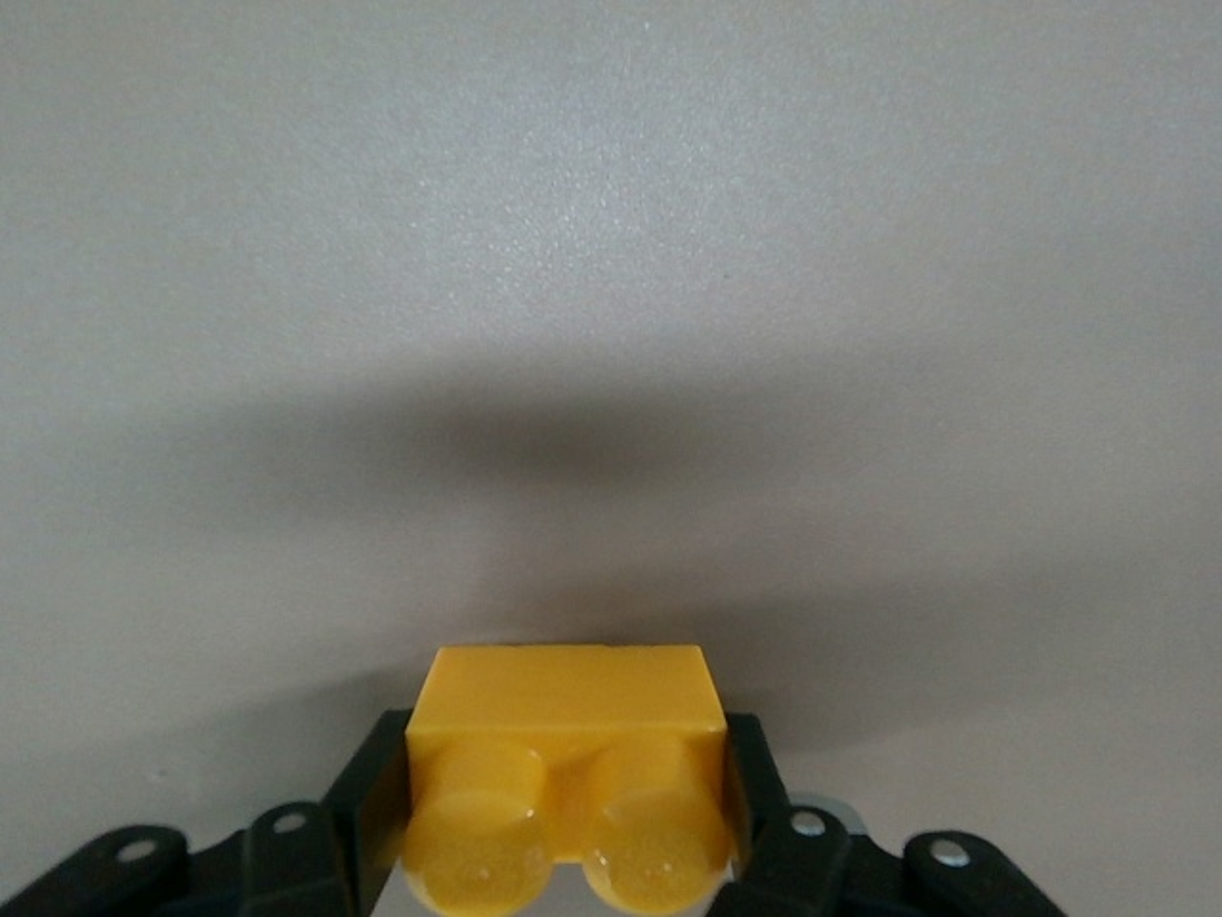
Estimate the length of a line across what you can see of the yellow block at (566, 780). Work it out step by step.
Real size ≈ 4.5 cm
Edge pixels: (566, 646), (566, 860)
Size in pixels = 860 - 646 = 214 px
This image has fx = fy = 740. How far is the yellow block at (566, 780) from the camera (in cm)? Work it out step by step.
Distance = focal length · real size / size in pixels = 740 · 4.5 / 214 = 15.6 cm
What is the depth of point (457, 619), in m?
0.173
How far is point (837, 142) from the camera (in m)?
0.158
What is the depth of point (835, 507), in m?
0.174
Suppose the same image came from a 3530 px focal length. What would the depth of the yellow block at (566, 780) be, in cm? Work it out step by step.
Distance = focal length · real size / size in pixels = 3530 · 4.5 / 214 = 74.2 cm
